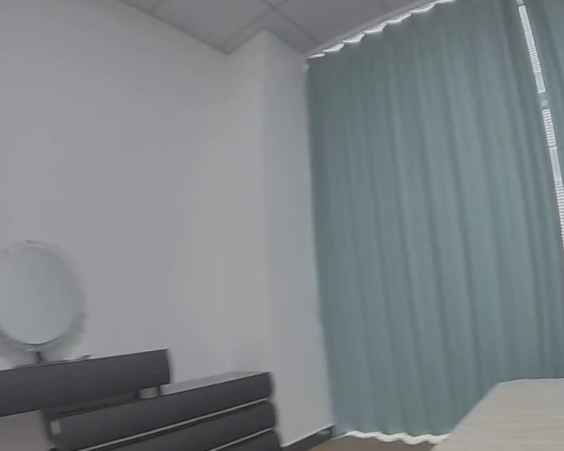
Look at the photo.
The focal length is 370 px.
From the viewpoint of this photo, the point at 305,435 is 211 centimeters away.
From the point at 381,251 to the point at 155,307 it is 137 centimeters.
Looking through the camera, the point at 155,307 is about 216 centimeters away.
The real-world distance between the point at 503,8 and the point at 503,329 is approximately 202 centimeters.
